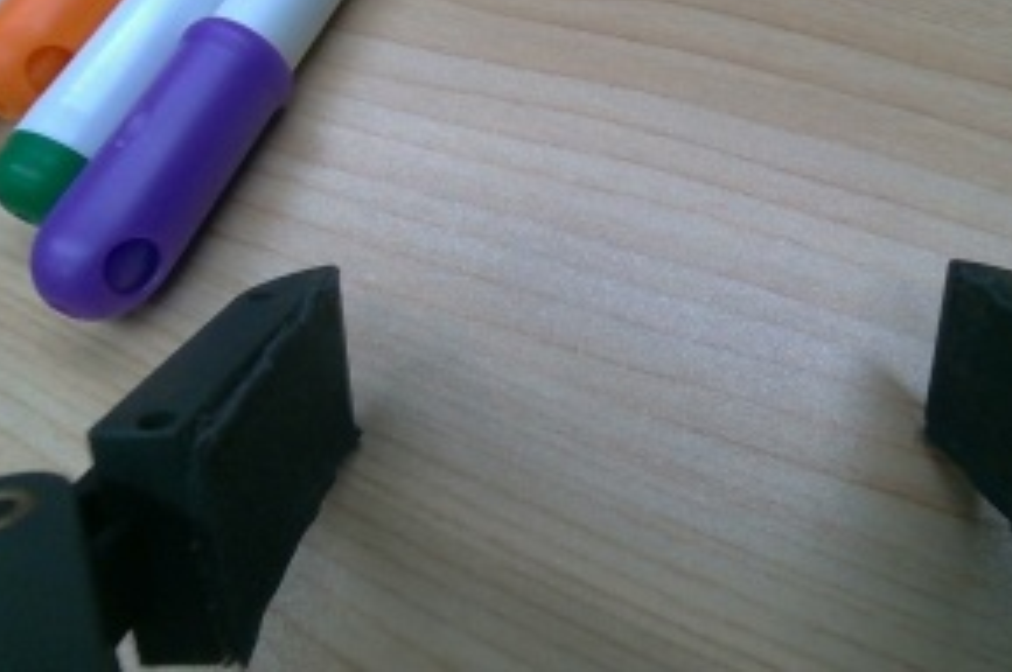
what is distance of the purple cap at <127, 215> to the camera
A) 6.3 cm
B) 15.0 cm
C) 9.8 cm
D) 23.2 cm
C
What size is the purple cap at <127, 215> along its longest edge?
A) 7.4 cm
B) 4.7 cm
B
